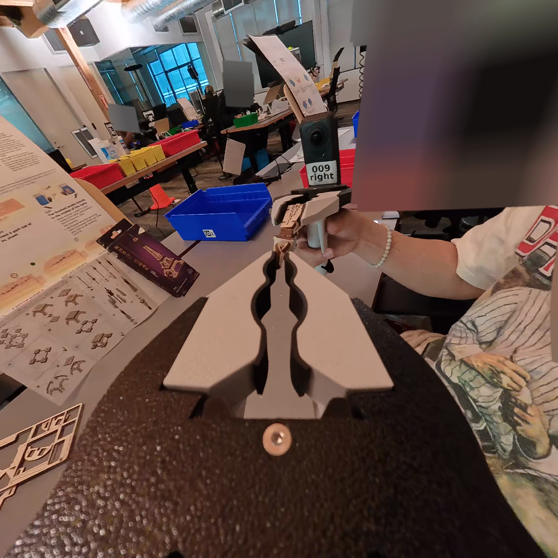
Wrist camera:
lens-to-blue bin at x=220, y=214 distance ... 672 mm
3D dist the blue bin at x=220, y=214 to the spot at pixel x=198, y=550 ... 692 mm
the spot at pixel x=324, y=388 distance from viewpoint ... 67 mm
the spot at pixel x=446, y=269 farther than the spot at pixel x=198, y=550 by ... 347 mm
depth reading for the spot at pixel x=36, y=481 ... 337 mm
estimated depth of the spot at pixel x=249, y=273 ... 112 mm
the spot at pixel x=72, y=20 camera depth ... 4066 mm
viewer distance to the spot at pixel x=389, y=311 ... 467 mm
